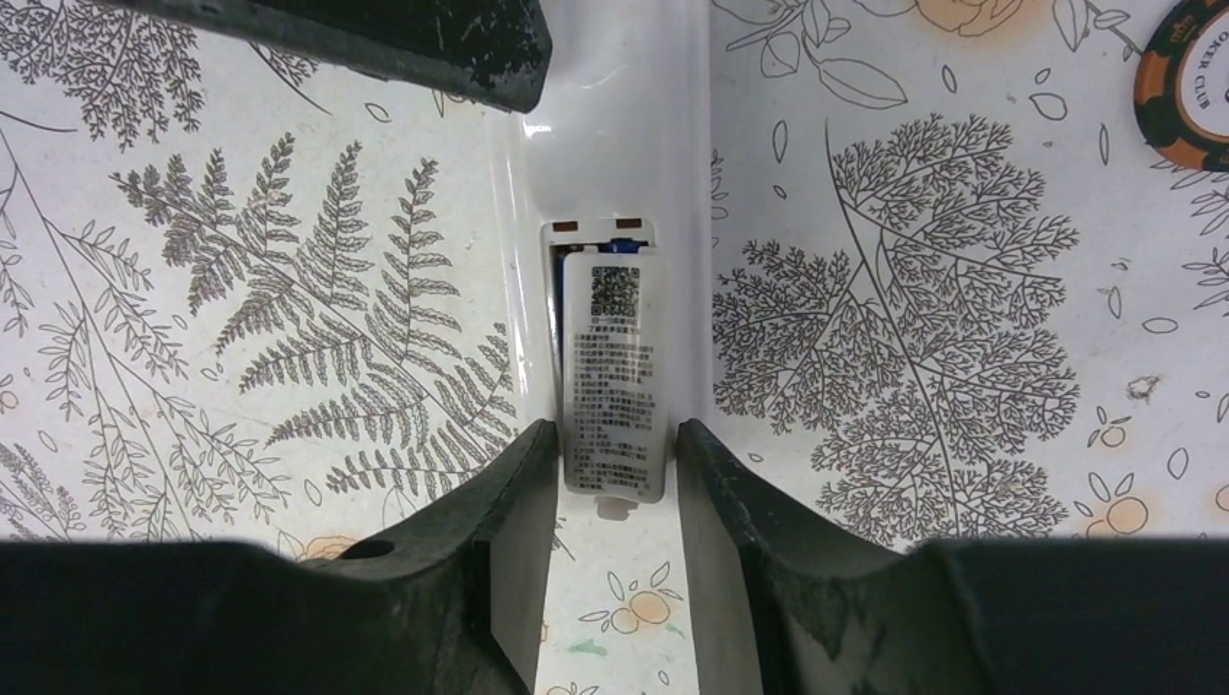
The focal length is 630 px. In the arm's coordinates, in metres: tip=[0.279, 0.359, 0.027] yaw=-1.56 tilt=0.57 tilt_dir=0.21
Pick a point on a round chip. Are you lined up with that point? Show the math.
Round chip: pixel (1184, 64)
Going straight down, the gripper lands at: (617, 431)
Error right in the picture ~ 0.115 m
Error up in the picture ~ 0.080 m
Picture right, in the arm's axes = (cos(yaw), sin(yaw)) = (cos(-1.56), sin(-1.56)) = (0.011, -1.000)
Picture up, in the arm's axes = (-sin(yaw), cos(yaw)) = (1.000, 0.011)
Move = error right * picture right + error up * picture up = 0.115 * (0.011, -1.000) + 0.080 * (1.000, 0.011) = (0.081, -0.114) m
New position = tip + move = (0.279, 0.359) + (0.081, -0.114) = (0.360, 0.245) m
Distance to move = sqrt(0.081**2 + (-0.114)**2) = 0.140 m
Lined up (within 0.02 m)? 0.140 >= 0.02, so no
